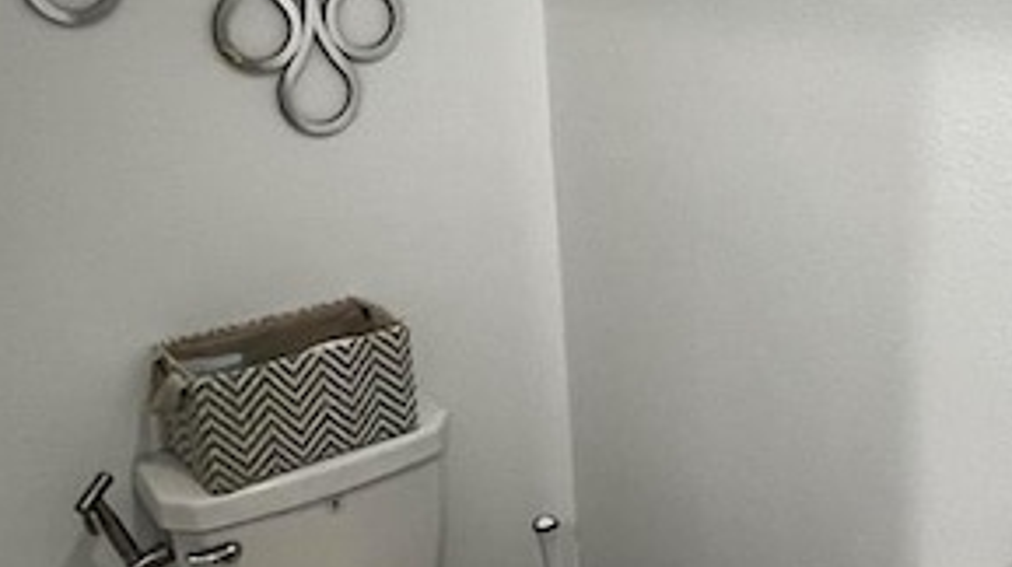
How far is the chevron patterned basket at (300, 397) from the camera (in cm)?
157.1
